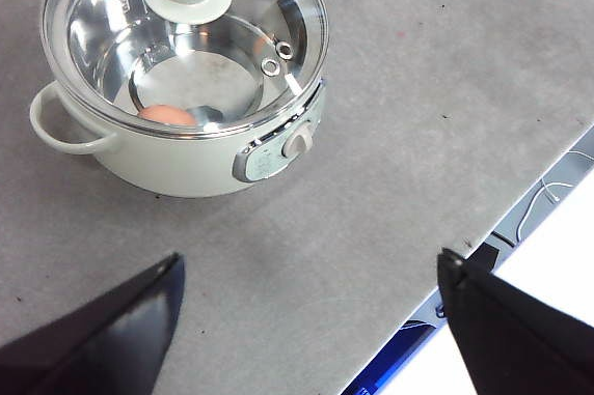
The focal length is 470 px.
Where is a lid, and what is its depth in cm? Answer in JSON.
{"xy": [203, 0], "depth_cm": 36.6}
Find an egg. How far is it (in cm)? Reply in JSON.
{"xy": [168, 114], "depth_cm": 41.9}
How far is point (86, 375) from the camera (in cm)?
8.4
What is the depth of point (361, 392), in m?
0.44
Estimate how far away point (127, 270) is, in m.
0.44
